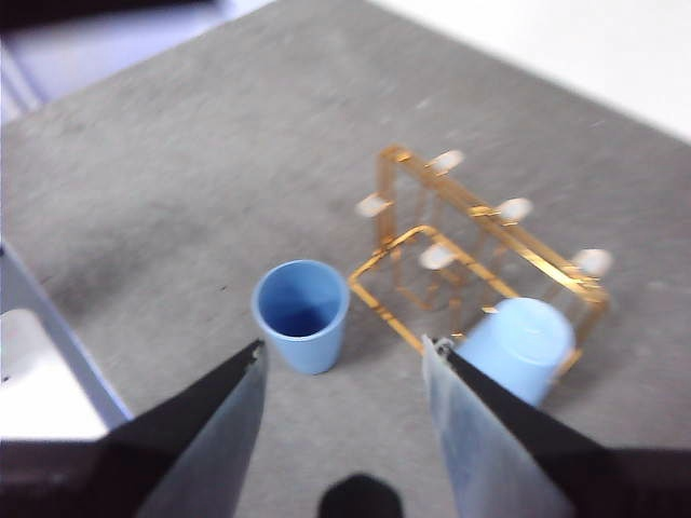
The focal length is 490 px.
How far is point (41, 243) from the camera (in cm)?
59.9
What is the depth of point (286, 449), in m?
0.455
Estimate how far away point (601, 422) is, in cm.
46.4
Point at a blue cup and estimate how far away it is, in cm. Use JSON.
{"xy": [300, 299], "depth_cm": 48.7}
